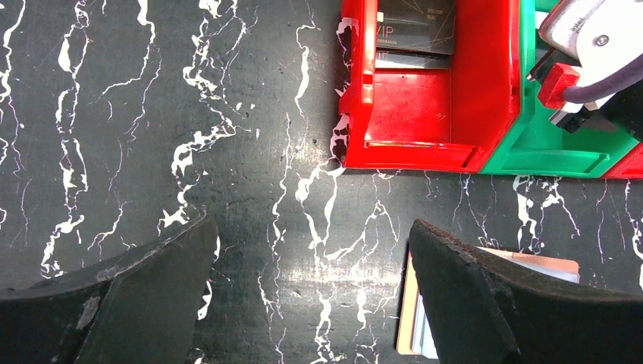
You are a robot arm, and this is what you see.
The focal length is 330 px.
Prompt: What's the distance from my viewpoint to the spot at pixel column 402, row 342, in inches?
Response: 11.6 in

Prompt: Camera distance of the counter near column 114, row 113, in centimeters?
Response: 27.2 cm

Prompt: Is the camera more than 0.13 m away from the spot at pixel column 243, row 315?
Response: yes

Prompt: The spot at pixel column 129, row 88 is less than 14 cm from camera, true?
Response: no

